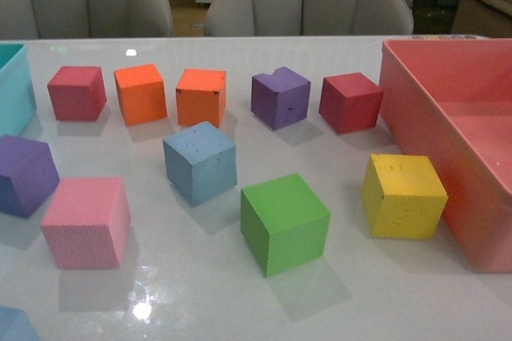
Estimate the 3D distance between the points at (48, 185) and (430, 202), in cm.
38.6
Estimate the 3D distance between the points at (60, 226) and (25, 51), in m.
0.296
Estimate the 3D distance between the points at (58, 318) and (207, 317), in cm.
12.9
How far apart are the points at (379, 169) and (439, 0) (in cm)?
241.0
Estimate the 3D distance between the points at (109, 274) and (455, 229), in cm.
34.2
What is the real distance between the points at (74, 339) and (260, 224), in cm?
18.2
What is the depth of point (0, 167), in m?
0.406
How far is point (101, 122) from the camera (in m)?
0.585
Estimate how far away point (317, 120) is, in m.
0.583
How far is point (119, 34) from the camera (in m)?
1.003
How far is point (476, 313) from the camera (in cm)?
37.5
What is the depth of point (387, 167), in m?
0.407
